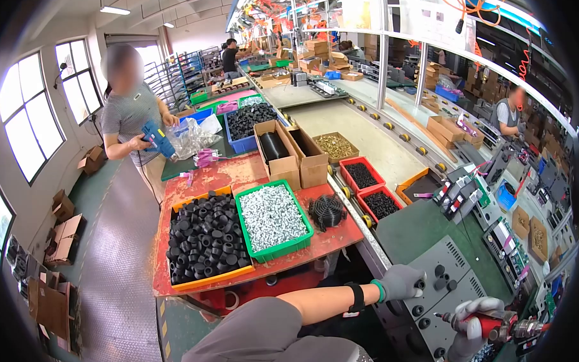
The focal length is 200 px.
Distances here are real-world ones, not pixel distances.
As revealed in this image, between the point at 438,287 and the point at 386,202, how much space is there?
1.196 feet

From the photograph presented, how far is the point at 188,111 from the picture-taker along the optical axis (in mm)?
2486

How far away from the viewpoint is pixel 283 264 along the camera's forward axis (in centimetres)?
51.1

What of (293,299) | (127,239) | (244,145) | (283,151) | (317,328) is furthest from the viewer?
(127,239)

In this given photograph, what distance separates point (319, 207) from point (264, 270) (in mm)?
246

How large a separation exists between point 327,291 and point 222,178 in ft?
2.055

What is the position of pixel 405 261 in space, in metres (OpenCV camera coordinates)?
(0.327, 0.226, 0.443)

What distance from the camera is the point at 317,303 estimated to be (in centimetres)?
31.7

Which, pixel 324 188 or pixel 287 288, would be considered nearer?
pixel 324 188

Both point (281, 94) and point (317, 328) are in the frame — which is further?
point (281, 94)

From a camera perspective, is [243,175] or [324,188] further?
[243,175]

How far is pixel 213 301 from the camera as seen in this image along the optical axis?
71.3cm

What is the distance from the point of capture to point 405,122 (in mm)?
1009

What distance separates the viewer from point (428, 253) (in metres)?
0.436

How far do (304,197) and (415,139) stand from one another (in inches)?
29.22

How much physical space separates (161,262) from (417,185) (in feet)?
3.516

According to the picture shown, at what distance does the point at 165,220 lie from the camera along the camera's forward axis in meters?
0.653

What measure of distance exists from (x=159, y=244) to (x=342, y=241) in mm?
633

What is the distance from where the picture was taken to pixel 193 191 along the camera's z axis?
75.9cm

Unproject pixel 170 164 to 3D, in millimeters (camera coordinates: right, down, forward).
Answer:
(-646, -90, 917)

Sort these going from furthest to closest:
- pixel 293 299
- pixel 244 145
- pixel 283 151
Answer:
pixel 244 145, pixel 283 151, pixel 293 299

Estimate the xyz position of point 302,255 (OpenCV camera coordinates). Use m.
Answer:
(0.038, 0.210, 0.522)

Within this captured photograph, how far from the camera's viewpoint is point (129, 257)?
1.219 meters
